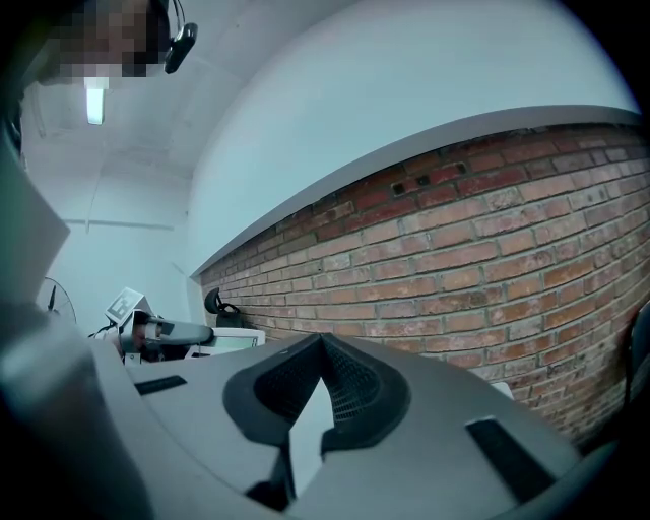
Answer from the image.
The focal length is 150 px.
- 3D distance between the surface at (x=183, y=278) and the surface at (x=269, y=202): 217.6cm
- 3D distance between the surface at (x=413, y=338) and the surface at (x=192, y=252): 212.7cm
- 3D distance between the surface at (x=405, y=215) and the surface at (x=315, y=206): 34.9cm
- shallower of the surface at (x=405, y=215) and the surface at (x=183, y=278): The surface at (x=405, y=215)
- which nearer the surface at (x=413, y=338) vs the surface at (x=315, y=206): The surface at (x=413, y=338)
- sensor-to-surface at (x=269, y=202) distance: 54.5cm
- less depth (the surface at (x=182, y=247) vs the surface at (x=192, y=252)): The surface at (x=192, y=252)
